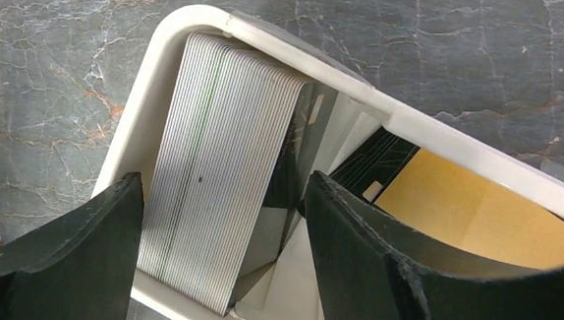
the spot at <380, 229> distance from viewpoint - 0.097 m
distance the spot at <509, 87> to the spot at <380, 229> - 0.107 m
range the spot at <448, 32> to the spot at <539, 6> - 0.031 m
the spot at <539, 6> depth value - 0.162 m
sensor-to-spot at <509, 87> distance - 0.171 m
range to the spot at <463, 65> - 0.170 m
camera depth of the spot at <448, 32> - 0.167 m
